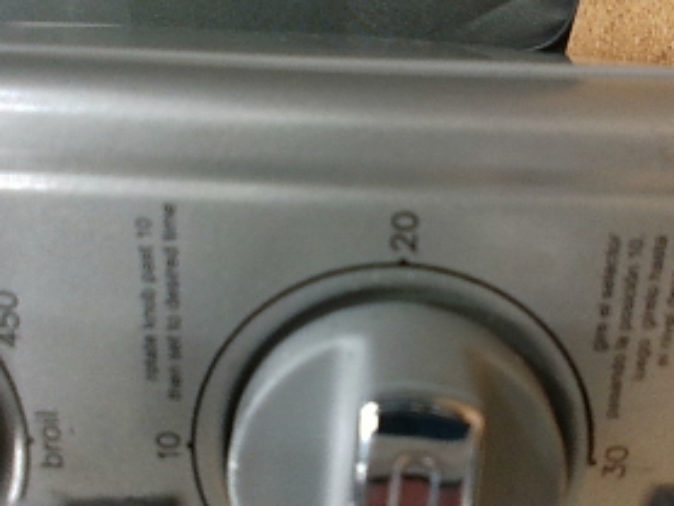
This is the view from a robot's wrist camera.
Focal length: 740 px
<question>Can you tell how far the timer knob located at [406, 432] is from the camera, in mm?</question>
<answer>66 millimetres</answer>
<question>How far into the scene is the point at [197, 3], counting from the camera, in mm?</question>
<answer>336 millimetres</answer>
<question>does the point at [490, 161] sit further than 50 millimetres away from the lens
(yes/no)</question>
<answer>yes</answer>
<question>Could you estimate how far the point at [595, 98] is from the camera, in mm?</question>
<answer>73 millimetres</answer>
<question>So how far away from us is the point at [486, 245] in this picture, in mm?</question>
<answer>74 millimetres</answer>
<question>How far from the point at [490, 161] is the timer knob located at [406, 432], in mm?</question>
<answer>27 millimetres</answer>
